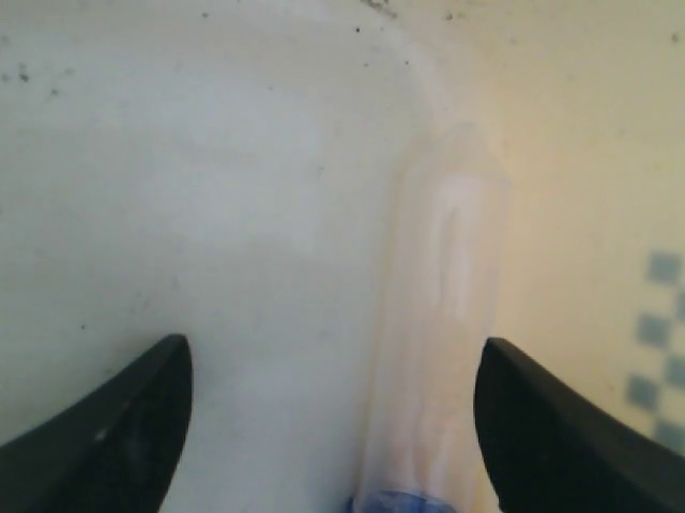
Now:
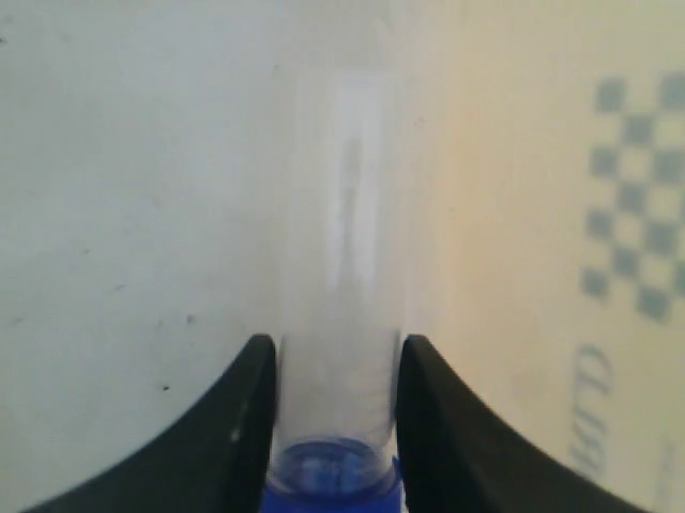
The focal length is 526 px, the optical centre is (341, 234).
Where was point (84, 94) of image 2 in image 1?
[162, 248]
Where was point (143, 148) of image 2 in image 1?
[215, 300]
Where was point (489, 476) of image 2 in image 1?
on the gripper
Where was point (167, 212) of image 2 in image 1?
[230, 364]
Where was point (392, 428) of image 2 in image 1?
on the gripper
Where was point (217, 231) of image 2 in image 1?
[277, 381]
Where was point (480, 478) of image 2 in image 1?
on the gripper
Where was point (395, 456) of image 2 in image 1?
on the gripper
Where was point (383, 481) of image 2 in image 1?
on the gripper
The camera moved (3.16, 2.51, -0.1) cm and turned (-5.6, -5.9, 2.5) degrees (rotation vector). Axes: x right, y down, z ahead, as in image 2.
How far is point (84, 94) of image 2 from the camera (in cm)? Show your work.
Match in image 1: (162, 248)
Lens distortion: small
With the camera's turn undone = (162, 248) rotated by (5.6, 5.9, -2.5) degrees = (220, 203)
Shift in x = 220 − 84 = 136 px
Pixels from centre = 220 − 341 = -121 px
Depth = (focal length × move right − pixels from centre × move ahead) / shift = (526 × 3.16 − (-121) × (-0.1)) / 136 = (1662.16 − 12.1) / 136 = 1650.06 / 136 = 12.1 cm
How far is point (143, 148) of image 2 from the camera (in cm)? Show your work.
Match in image 1: (215, 300)
Lens distortion: small
With the camera's turn undone = (215, 300) rotated by (5.6, 5.9, -2.5) degrees = (274, 252)
Shift in x = 274 − 143 = 131 px
Pixels from centre = 274 − 341 = -67 px
Depth = (focal length × move right − pixels from centre × move ahead) / shift = (526 × 3.16 − (-67) × (-0.1)) / 131 = (1662.16 − 6.7) / 131 = 1655.46 / 131 = 12.6 cm
